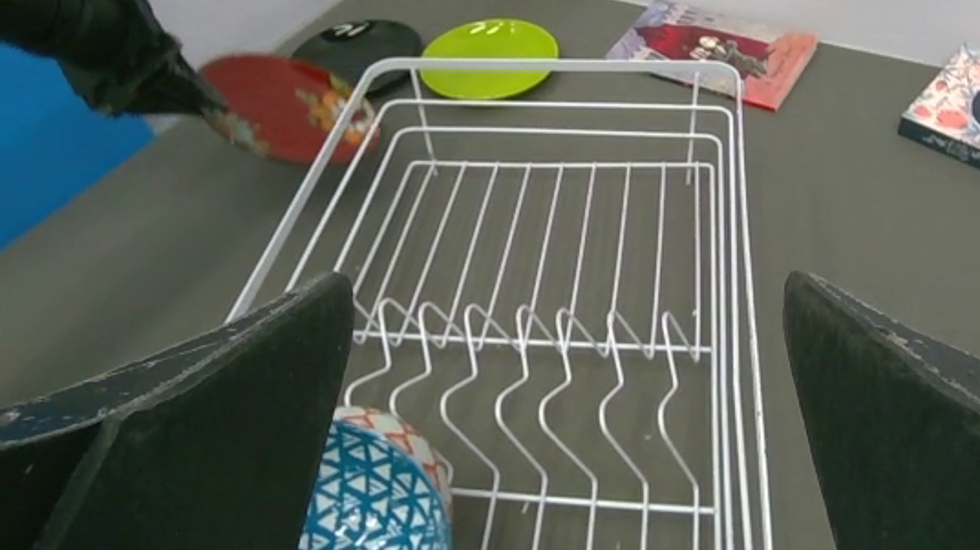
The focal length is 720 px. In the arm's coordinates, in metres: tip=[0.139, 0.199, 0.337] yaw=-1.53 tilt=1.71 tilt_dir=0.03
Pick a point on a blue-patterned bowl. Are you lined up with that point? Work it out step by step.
Blue-patterned bowl: at (379, 519)
Where the gripper would land, going straight down: below the image
Error right in the image ~ -0.115 m
Error up in the image ~ 0.058 m
Image right, in the arm's axes = (cos(yaw), sin(yaw)) = (cos(-1.53), sin(-1.53)) = (0.041, -0.999)
Image up, in the arm's axes = (-sin(yaw), cos(yaw)) = (0.999, 0.041)
Move = error right * image right + error up * image up = -0.115 * (0.041, -0.999) + 0.058 * (0.999, 0.041) = (0.053, 0.117) m
Goal = tip + move = (0.139, 0.199) + (0.053, 0.117) = (0.192, 0.316) m
Length of the move = sqrt(0.053**2 + 0.117**2) = 0.128 m
Lined up (within 0.02 m)? 0.128 >= 0.02, so no
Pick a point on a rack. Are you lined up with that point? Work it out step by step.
Rack: at (542, 251)
Where the gripper would land, going straight down: below the image
Error right in the image ~ -0.050 m
Error up in the image ~ 0.310 m
Image right, in the arm's axes = (cos(yaw), sin(yaw)) = (cos(-1.53), sin(-1.53)) = (0.041, -0.999)
Image up, in the arm's axes = (-sin(yaw), cos(yaw)) = (0.999, 0.041)
Move = error right * image right + error up * image up = -0.050 * (0.041, -0.999) + 0.310 * (0.999, 0.041) = (0.308, 0.063) m
Goal = tip + move = (0.139, 0.199) + (0.308, 0.063) = (0.447, 0.262) m
Length of the move = sqrt(0.308**2 + 0.063**2) = 0.314 m
Lined up (within 0.02 m)? 0.314 >= 0.02, so no
